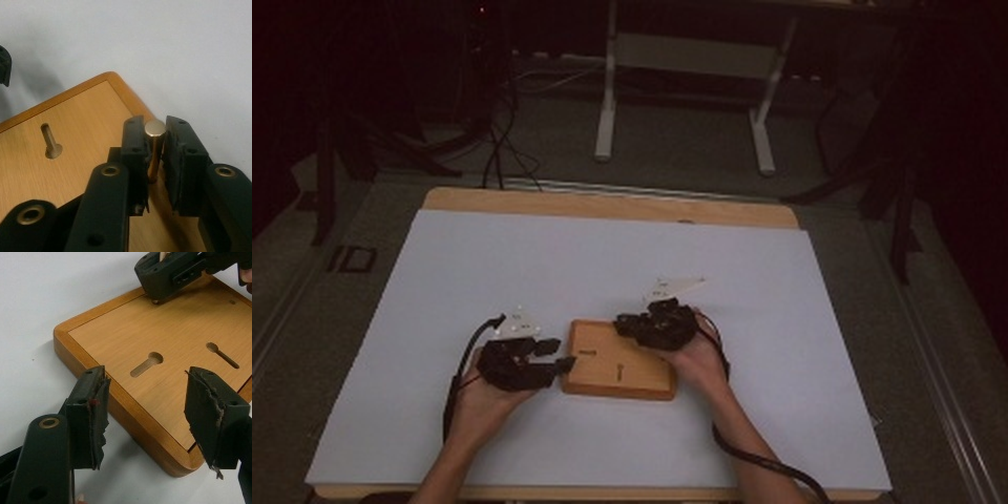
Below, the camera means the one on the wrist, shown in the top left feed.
Along the camera's viewing axis, the short golden peg at [154, 128] is 0.086 m out.
The distance between the camera and the board at [29, 178] comes out to 0.121 m.
The short golden peg at [154, 128] and the point at [89, 168] are 0.049 m apart.
When the point at [140, 204] and the point at [100, 148] are compared by camera distance, the farther is the point at [100, 148].
Measured from the camera, the point at [235, 71] is 0.166 m away.
Between the point at [21, 189] and the point at [220, 107], the one that comes first in depth is the point at [21, 189].
Measured from the camera, the point at [101, 44] sits behind the point at [89, 168] by 0.096 m.
